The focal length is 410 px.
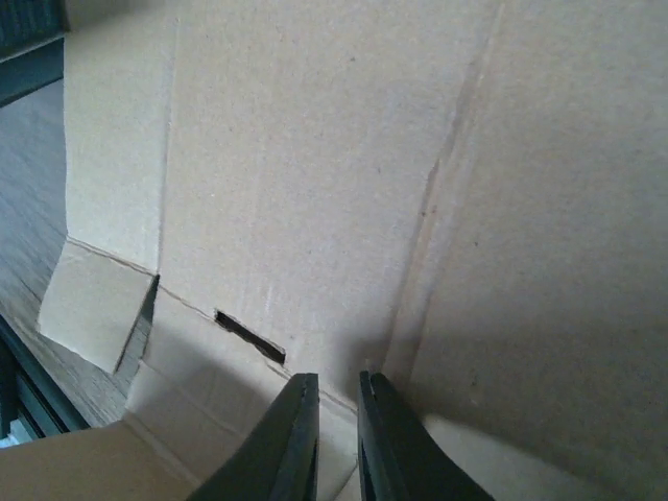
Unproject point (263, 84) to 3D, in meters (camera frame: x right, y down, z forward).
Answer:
(-0.018, -0.043, 0.104)

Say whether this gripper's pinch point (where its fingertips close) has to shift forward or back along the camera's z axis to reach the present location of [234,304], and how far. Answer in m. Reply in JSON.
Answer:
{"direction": "forward", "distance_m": 0.027}

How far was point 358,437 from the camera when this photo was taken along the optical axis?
0.317 feet

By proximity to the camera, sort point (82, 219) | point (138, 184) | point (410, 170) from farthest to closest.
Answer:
point (82, 219) > point (138, 184) > point (410, 170)

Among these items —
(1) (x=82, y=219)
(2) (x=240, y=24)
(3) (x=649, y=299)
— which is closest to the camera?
(3) (x=649, y=299)

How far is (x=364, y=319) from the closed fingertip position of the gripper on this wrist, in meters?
0.019

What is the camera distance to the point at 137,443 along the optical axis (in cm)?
14.8

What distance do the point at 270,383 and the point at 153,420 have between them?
0.066 meters

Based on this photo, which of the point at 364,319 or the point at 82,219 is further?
the point at 82,219

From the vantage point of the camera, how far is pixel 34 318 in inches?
9.55

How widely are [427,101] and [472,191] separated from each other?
0.065ft

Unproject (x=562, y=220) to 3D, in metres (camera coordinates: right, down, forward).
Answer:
(0.039, -0.005, 0.069)

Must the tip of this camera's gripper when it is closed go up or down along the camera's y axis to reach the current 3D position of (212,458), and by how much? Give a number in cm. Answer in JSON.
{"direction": "down", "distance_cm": 3.5}

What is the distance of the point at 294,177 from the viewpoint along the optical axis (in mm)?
102

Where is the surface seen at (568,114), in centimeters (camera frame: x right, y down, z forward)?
(3.9, -2.2, 6.6)

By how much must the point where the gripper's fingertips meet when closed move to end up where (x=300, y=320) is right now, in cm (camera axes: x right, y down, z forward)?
(-1.0, -1.6, 1.2)

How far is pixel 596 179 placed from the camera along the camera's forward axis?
6.5cm

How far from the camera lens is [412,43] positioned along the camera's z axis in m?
0.080

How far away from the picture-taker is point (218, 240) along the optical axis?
123 mm

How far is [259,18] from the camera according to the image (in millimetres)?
102

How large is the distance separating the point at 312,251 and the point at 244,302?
0.031 m

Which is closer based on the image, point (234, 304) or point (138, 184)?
point (234, 304)

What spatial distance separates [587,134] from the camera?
0.065 metres

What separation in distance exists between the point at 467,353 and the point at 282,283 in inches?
1.99

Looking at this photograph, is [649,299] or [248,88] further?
[248,88]

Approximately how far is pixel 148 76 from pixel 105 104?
1.02 inches

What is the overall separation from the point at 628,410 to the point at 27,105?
267 millimetres
